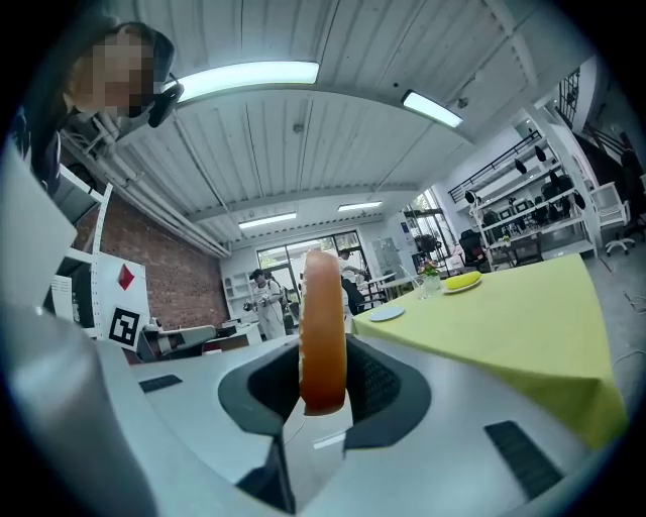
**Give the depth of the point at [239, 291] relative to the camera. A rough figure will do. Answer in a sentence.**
I'd estimate 3.9 m.

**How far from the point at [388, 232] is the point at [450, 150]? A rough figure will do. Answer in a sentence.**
I'd say 3.1 m.

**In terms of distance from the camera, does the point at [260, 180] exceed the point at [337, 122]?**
yes

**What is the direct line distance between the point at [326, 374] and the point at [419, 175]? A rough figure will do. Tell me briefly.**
Estimated: 4.7 m.

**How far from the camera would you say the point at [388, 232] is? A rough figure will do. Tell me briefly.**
5.0 m or so.

